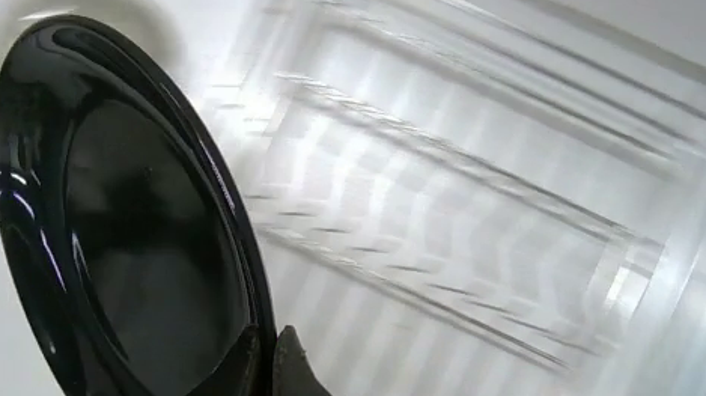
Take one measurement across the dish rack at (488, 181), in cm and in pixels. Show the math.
True size ≈ 41.7 cm
Edges: (211, 100), (696, 324)
Size in the image = √((696 - 211)² + (324 - 100)²) = 534 px
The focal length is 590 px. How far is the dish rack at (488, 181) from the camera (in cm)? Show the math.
Distance from the camera = focal length · true size / size in the image = 590 · 41.7 / 534 = 46.1 cm
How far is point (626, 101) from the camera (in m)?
0.45
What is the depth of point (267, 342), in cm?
13.1
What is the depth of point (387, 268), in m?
0.46
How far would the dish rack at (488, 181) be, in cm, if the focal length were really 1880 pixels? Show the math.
Distance from the camera = focal length · true size / size in the image = 1880 · 41.7 / 534 = 146.8 cm
